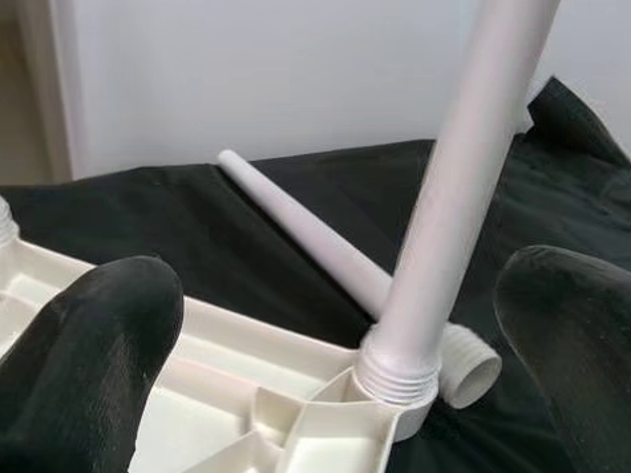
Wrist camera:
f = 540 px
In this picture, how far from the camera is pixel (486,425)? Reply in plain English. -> Pixel (486,425) appears at a camera distance of 31.9cm.
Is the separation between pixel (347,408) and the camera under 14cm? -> No
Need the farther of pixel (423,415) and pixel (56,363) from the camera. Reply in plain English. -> Given pixel (423,415) and pixel (56,363), the farther one from the lens is pixel (423,415).
